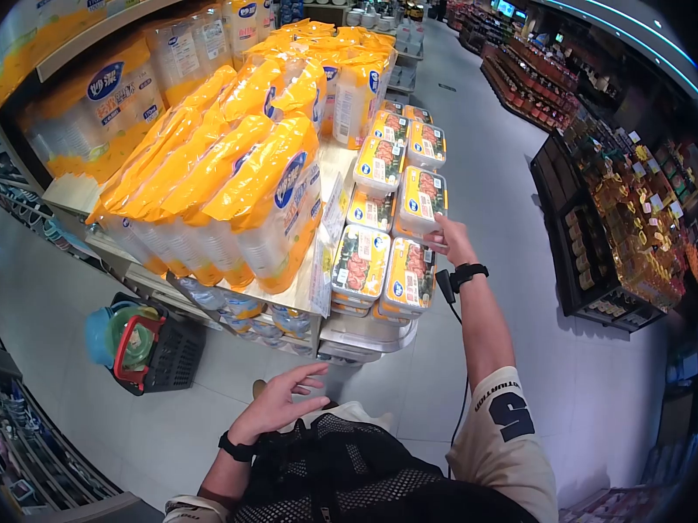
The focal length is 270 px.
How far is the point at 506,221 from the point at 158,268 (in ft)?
7.94

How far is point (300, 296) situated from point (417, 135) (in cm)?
57.9

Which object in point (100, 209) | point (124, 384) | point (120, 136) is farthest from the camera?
point (124, 384)

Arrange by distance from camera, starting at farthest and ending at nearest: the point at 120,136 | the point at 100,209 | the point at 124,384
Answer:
the point at 124,384 > the point at 120,136 > the point at 100,209

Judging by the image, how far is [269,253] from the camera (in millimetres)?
446

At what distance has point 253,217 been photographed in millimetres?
343

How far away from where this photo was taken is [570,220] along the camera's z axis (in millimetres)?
1918

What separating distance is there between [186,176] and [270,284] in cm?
27.4

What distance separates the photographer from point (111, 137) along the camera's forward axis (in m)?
0.35

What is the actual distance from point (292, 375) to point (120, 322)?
840 mm

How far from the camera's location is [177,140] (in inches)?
15.47

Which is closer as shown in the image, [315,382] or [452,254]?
[315,382]

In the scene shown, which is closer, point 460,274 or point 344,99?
point 460,274

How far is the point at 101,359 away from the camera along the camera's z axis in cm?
66.1

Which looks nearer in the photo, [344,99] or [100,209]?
[100,209]

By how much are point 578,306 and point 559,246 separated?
586 millimetres

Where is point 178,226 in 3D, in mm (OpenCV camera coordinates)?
(-275, -58, 370)

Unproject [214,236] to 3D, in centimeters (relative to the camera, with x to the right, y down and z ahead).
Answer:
(-23.1, -4.3, 42.0)

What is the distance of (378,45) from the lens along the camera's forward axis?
0.65 metres

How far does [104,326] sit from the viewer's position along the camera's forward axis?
0.64m

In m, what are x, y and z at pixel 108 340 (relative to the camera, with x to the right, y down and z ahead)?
(-0.854, 0.286, 0.636)

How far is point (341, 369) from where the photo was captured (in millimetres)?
1278

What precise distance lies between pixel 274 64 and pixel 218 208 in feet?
1.66
